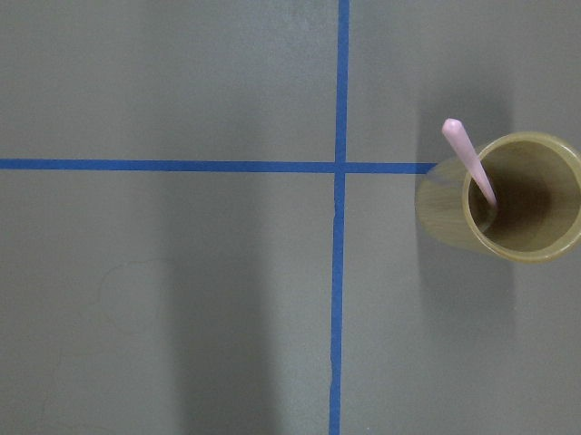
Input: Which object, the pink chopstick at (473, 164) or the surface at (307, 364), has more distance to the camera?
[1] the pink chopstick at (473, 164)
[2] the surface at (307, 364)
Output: [2] the surface at (307, 364)
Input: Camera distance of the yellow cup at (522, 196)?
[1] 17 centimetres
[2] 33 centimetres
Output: [2] 33 centimetres
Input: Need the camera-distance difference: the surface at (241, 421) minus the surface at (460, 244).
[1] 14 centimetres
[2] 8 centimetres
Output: [2] 8 centimetres
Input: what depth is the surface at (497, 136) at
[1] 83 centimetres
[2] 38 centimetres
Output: [2] 38 centimetres
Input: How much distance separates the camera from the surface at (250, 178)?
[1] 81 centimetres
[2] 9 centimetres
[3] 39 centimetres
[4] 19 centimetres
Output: [3] 39 centimetres
